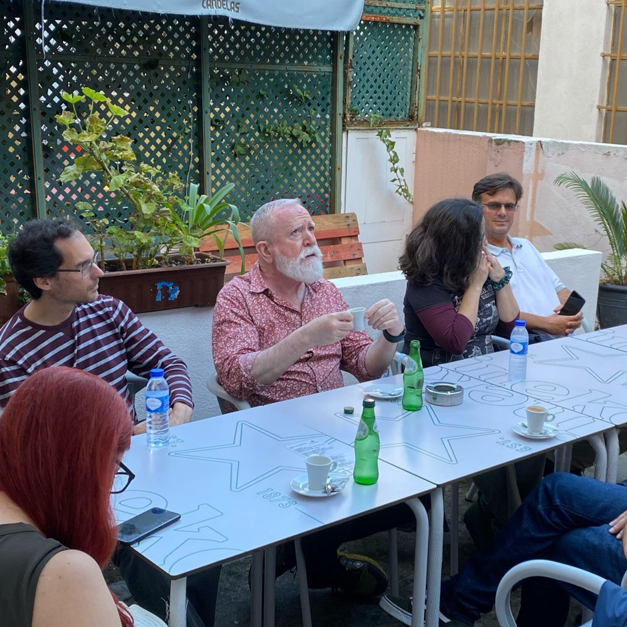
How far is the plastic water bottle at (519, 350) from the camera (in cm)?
355.5
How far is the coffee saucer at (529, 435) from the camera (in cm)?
286.7
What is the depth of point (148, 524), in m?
2.184
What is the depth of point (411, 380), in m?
3.113
